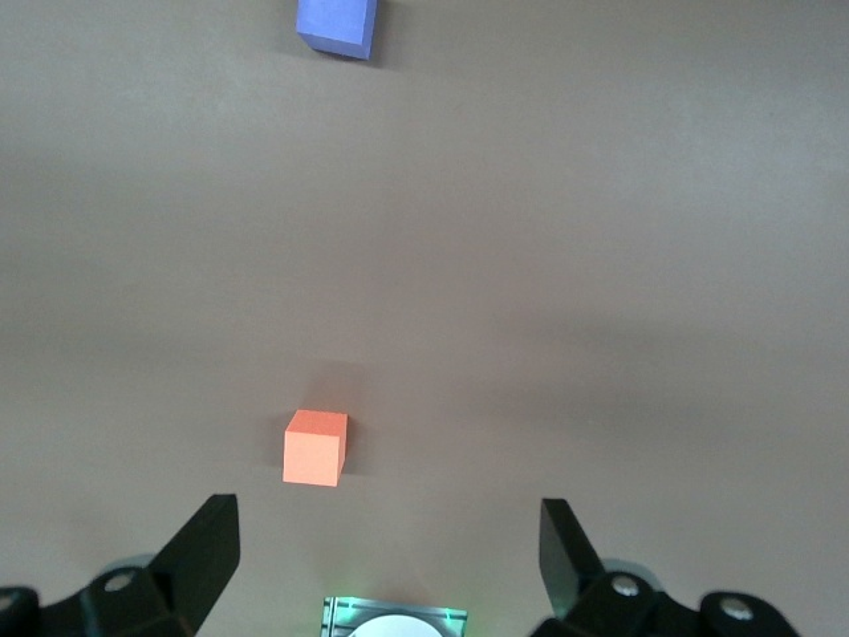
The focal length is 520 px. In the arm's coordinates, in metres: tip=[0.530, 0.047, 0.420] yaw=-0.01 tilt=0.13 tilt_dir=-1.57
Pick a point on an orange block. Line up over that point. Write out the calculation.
Orange block: pixel (316, 434)
Spot straight below the gripper: (413, 281)
Error right in the image ≈ -0.107 m
Error up in the image ≈ -0.156 m
Image right, in the arm's axes = (cos(yaw), sin(yaw)) = (cos(-0.01), sin(-0.01)) = (1.000, -0.010)
Image up, in the arm's axes = (-sin(yaw), cos(yaw)) = (0.010, 1.000)
Move = error right · image right + error up · image up = -0.107 · (1.000, -0.010) + (-0.156) · (0.010, 1.000) = (-0.109, -0.155) m
Target = tip + move = (0.530, 0.047) + (-0.109, -0.155) = (0.421, -0.108) m
Length of the move = √((-0.109)² + (-0.155)²) = 0.189 m
Already lined up (within 0.02 m)? 0.189 ≥ 0.02, so no
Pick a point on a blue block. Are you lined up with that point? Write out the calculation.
Blue block: pixel (337, 27)
Spot straight below the gripper: (413, 281)
Error right in the image ≈ -0.062 m
Error up in the image ≈ 0.241 m
Image right, in the arm's axes = (cos(yaw), sin(yaw)) = (cos(-0.01), sin(-0.01)) = (1.000, -0.010)
Image up, in the arm's axes = (-sin(yaw), cos(yaw)) = (0.010, 1.000)
Move = error right · image right + error up · image up = -0.062 · (1.000, -0.010) + 0.241 · (0.010, 1.000) = (-0.060, 0.242) m
Target = tip + move = (0.530, 0.047) + (-0.060, 0.242) = (0.470, 0.289) m
Length of the move = √((-0.060)² + 0.242²) = 0.249 m
Lined up (within 0.02 m)? 0.249 ≥ 0.02, so no
